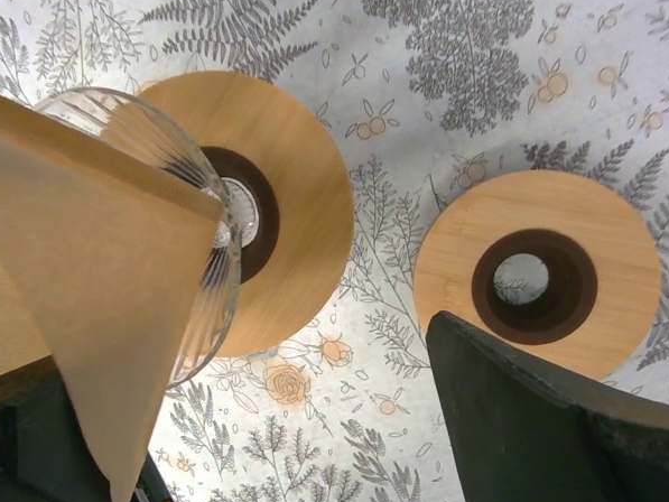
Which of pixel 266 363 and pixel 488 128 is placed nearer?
pixel 488 128

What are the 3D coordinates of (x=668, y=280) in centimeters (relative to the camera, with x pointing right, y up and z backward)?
(18.0, -1.6, -27.7)

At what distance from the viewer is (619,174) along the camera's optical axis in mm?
272

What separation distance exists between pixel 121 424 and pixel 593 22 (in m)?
0.288

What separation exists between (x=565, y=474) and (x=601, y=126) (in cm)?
24.1

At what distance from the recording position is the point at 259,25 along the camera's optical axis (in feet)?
0.920

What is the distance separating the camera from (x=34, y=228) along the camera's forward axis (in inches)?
3.29

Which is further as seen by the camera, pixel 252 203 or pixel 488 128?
pixel 488 128

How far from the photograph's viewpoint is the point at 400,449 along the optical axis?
30.5 centimetres

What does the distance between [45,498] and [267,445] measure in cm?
24.9

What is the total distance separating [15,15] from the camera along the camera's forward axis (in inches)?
11.58

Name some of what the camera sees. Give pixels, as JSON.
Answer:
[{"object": "wooden ring", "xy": [540, 268]}]

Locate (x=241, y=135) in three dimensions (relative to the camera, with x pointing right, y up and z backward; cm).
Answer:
(-3.8, 4.7, -19.4)

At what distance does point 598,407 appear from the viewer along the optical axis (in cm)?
7.7

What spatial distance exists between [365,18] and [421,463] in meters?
0.267

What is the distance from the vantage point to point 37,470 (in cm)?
7.8

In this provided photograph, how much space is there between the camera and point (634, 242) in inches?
9.90
